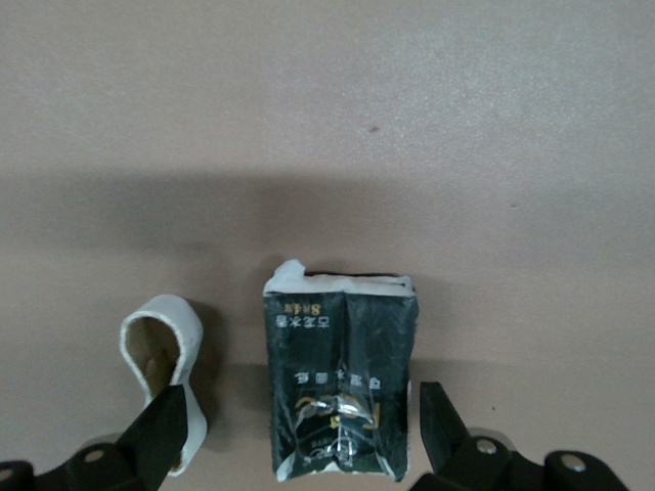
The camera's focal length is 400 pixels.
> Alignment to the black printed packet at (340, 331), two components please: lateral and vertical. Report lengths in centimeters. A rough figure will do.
right 1, up 4
